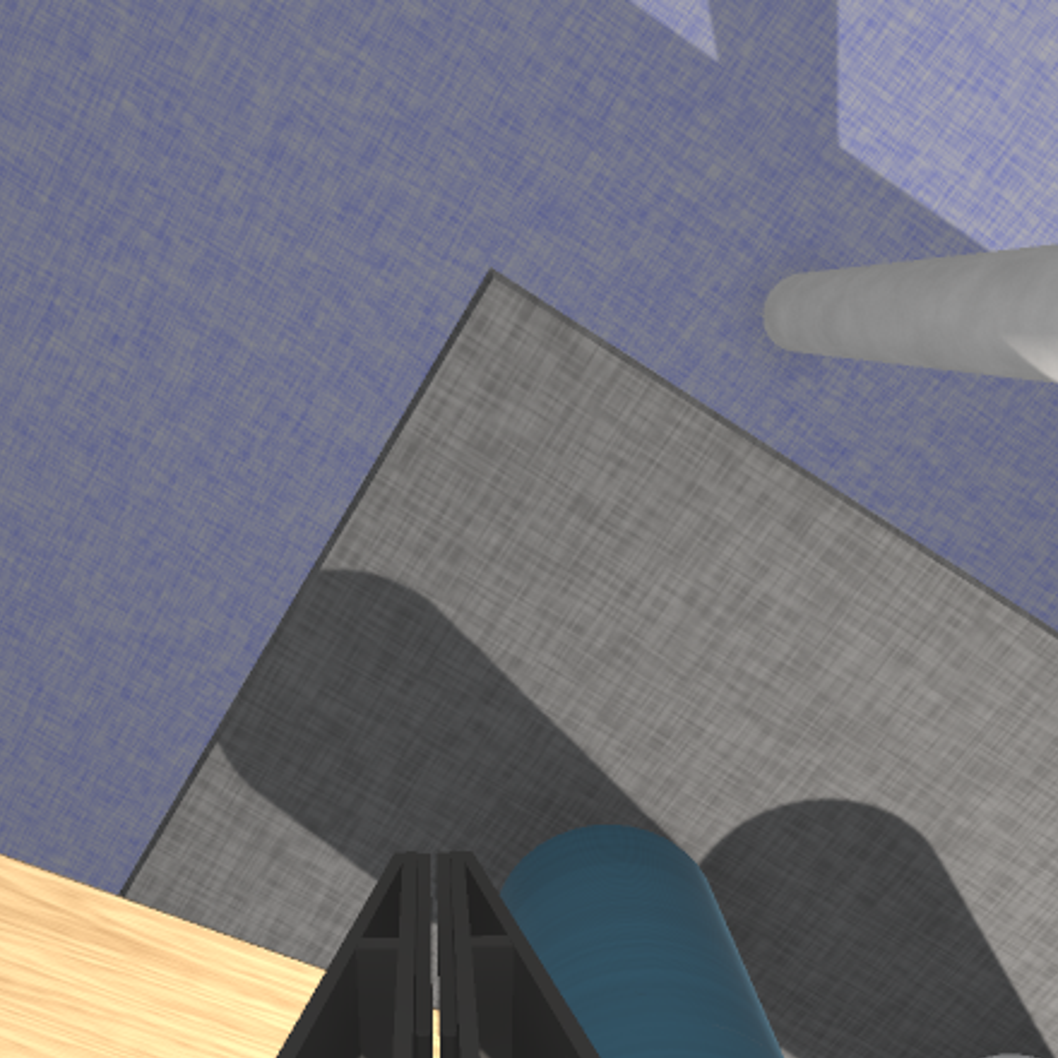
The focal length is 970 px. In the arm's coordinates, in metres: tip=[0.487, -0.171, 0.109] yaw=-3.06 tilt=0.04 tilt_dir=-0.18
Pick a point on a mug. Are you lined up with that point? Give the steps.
Mug: at (660, 991)
Going straight down, the gripper lands at: (447, 600)
Gap right in the image: about 0.049 m
Gap up in the image: about -0.069 m
Image right, in the arm's axes = (cos(yaw), sin(yaw)) = (cos(-3.06), sin(-3.06)) = (-0.997, -0.082)
Image up, in the arm's axes = (-sin(yaw), cos(yaw)) = (0.082, -0.997)
Move = gap right * image right + gap up * image up = 0.049 * (-0.997, -0.082) + (-0.069) * (0.082, -0.997) = (-0.055, 0.065) m
Target = tip + move = (0.487, -0.171) + (-0.055, 0.065) = (0.432, -0.106) m
Distance to move = sqrt((-0.055)^2 + 0.065^2) = 0.085 m
Lined up (within 0.02 m)? 0.085 >= 0.02, so no
